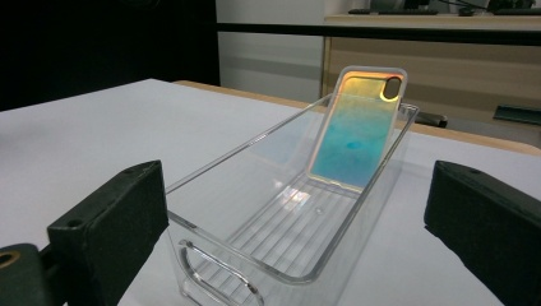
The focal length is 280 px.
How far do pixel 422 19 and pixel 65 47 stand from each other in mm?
1509

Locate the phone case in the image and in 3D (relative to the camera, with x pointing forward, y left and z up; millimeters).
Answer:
(355, 133), at (293, -90, 20)

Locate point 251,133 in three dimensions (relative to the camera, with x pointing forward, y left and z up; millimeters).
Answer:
(407, 26, 28)

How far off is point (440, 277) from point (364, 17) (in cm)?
138.6

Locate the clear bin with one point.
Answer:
[211, 185]

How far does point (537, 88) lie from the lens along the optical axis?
106.5 cm

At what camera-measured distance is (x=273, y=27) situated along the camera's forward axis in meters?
1.241

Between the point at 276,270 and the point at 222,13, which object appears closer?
the point at 276,270

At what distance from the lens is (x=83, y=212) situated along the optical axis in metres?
0.062

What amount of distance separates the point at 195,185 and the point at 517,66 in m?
1.397

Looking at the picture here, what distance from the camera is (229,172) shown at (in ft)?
0.660

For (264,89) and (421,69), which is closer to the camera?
(421,69)

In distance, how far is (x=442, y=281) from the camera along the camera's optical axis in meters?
0.184

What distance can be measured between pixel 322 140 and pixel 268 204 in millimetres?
97

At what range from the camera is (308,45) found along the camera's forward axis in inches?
58.74

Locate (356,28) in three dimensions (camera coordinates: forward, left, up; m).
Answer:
(1.060, -0.333, 0.477)

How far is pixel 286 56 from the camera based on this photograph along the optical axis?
5.217 ft

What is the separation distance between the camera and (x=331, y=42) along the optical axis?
4.731 ft

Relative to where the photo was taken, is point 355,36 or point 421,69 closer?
point 355,36
